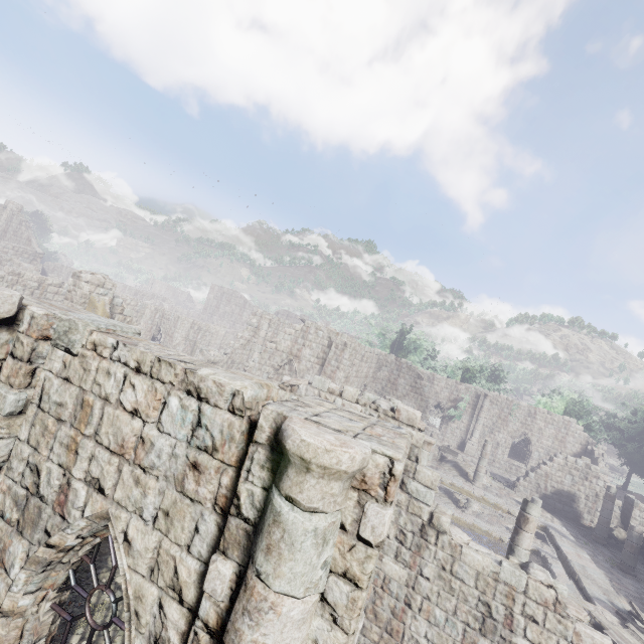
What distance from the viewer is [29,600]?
3920 millimetres

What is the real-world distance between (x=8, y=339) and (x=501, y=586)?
10706 mm

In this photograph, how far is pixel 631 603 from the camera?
11.3 meters

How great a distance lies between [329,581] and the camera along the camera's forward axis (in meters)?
2.50

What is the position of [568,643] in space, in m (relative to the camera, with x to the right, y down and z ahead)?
(5.29, 6.91, 6.92)

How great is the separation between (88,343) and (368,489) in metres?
3.85

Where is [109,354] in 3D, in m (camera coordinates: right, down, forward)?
(-2.61, 0.40, 3.95)

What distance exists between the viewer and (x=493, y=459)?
107 feet

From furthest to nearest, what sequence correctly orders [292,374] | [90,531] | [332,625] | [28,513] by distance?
[292,374] → [28,513] → [90,531] → [332,625]

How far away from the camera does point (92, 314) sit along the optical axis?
543 cm

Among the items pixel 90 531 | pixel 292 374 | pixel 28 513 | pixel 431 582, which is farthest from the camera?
pixel 292 374

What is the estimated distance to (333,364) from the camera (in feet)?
65.5

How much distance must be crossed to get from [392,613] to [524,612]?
9.97 feet

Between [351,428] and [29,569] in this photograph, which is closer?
[351,428]

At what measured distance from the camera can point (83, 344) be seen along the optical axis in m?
4.13

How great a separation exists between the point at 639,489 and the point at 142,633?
89.0 metres

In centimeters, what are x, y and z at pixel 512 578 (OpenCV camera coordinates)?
(441, 593, 745)

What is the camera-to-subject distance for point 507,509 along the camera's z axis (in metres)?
18.9

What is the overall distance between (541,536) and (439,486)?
18.3ft

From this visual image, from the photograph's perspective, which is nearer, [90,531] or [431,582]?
[90,531]

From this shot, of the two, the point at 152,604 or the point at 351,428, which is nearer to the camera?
the point at 351,428

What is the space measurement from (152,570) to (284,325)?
28562 millimetres

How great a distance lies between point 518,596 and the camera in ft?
24.2
